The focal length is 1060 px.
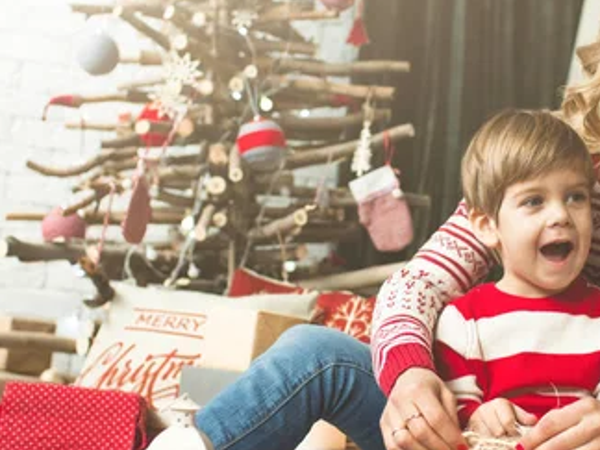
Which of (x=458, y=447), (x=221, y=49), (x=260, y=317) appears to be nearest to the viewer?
(x=458, y=447)

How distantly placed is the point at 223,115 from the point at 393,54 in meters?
0.79

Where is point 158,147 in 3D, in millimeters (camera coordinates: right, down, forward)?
(-386, -212, 2923)

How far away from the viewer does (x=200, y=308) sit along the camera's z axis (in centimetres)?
231

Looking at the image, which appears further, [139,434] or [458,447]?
[139,434]

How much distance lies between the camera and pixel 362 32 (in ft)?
10.3

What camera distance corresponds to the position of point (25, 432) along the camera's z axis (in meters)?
1.79

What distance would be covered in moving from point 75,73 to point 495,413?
2953mm

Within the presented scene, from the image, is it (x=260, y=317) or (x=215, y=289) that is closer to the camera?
(x=260, y=317)

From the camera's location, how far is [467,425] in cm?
126

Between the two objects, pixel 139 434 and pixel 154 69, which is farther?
pixel 154 69

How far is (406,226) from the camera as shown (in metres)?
2.89

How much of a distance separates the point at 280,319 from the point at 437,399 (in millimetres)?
1062

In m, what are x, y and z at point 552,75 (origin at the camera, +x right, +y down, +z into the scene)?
(0.82, -0.49, 3.42)

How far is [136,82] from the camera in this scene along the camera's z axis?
308 cm

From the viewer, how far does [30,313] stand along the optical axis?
3.74 m

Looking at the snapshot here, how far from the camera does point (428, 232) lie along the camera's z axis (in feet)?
11.3

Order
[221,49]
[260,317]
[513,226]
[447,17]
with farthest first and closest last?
[447,17]
[221,49]
[260,317]
[513,226]

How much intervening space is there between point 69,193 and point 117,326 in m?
1.45

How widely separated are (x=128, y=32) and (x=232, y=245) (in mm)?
1211

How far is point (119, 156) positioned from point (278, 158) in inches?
23.9

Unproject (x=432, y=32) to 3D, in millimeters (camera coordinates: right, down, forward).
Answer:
(435, -632, 3483)

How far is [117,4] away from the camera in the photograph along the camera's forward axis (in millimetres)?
2974
